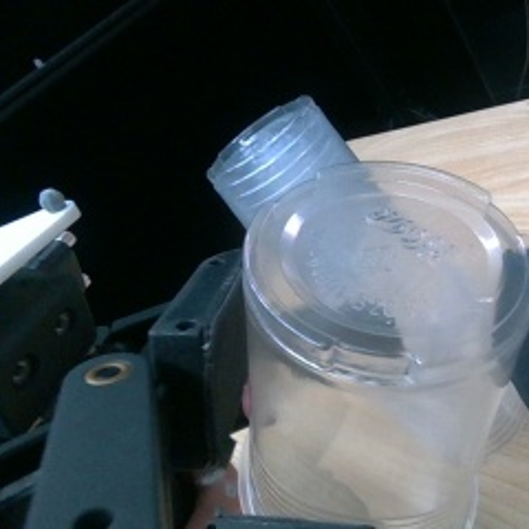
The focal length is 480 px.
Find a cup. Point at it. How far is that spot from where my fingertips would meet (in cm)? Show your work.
Where the fingertips would meet: pixel (367, 291), depth ≈ 11.2 cm
Cup: pixel (393, 270), depth ≈ 9.5 cm
Ahead = object depth − fingertip depth = 9.5 − 11.2 = -1.7 cm
Right of the fingertips ≈ 0.4 cm
Down from the fingertips ≈ -0.5 cm
Straight-line distance = √(ahead² + right² + down²) = √((-1.7)² + 0.4² + (-0.5)²) = 1.8 cm
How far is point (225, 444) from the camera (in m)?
0.084
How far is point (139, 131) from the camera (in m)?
1.075
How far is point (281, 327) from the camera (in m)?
0.086
